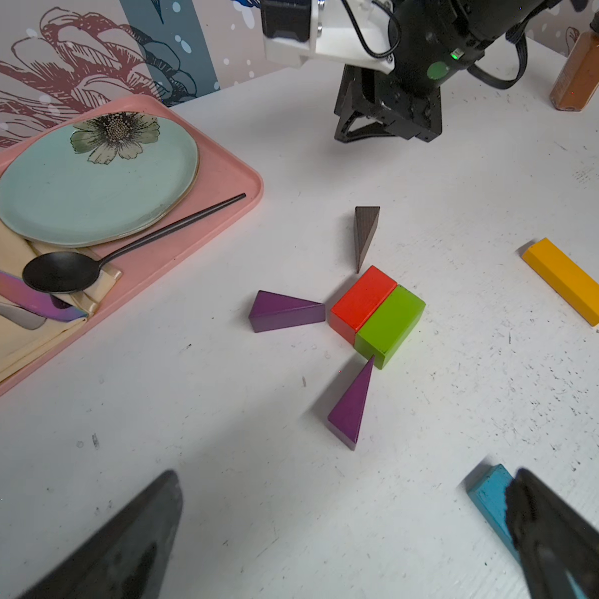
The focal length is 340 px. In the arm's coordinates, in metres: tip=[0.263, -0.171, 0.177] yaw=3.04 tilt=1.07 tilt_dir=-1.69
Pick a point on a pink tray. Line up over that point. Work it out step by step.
Pink tray: at (230, 179)
Going straight down, the gripper lands at: (333, 517)
Offset right in the image ≈ -0.125 m
Offset up in the image ≈ 0.312 m
Image right, in the arm's axes = (cos(yaw), sin(yaw)) = (cos(3.04), sin(3.04)) = (-0.995, 0.101)
Image up, in the arm's axes = (-sin(yaw), cos(yaw)) = (-0.101, -0.995)
Move = offset right * image right + offset up * image up = -0.125 * (-0.995, 0.101) + 0.312 * (-0.101, -0.995) = (0.093, -0.323) m
Goal = tip + move = (0.263, -0.171) + (0.093, -0.323) = (0.356, -0.494) m
Length of the move = sqrt(0.093^2 + (-0.323)^2) = 0.336 m
Lined up to begin with (within 0.02 m)? 0.336 >= 0.02, so no
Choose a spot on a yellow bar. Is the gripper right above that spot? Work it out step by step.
Yellow bar: at (550, 263)
Going straight down, the gripper lands at: (333, 517)
Offset right in the image ≈ 0.213 m
Offset up in the image ≈ 0.201 m
Image right, in the arm's axes = (cos(yaw), sin(yaw)) = (cos(3.04), sin(3.04)) = (-0.995, 0.101)
Image up, in the arm's axes = (-sin(yaw), cos(yaw)) = (-0.101, -0.995)
Move = offset right * image right + offset up * image up = 0.213 * (-0.995, 0.101) + 0.201 * (-0.101, -0.995) = (-0.232, -0.178) m
Goal = tip + move = (0.263, -0.171) + (-0.232, -0.178) = (0.031, -0.349) m
Length of the move = sqrt((-0.232)^2 + (-0.178)^2) = 0.292 m
Lined up (within 0.02 m)? 0.292 >= 0.02, so no
